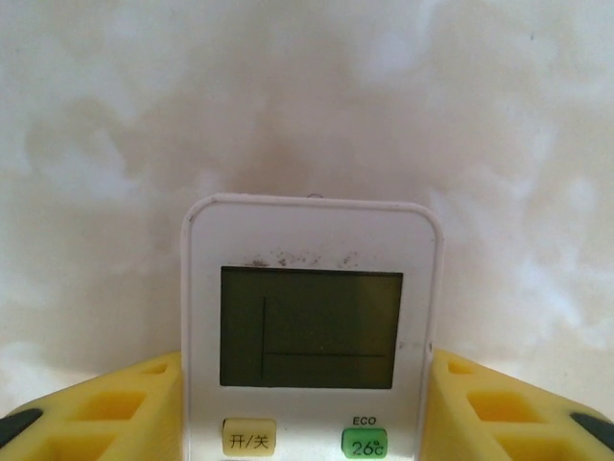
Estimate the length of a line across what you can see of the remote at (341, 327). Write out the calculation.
Actual size ≈ 5.1 cm
Endpoints: (181, 327), (434, 327)
Apparent size = 434 - 181 = 253 px
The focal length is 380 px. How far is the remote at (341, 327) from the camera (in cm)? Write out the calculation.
Depth = focal length · actual size / apparent size = 380 · 5.1 / 253 = 7.7 cm
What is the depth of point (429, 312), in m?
0.077
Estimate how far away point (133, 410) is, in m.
0.071
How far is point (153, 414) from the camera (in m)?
0.064
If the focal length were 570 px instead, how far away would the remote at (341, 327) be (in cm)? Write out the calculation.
Depth = focal length · actual size / apparent size = 570 · 5.1 / 253 = 11.5 cm
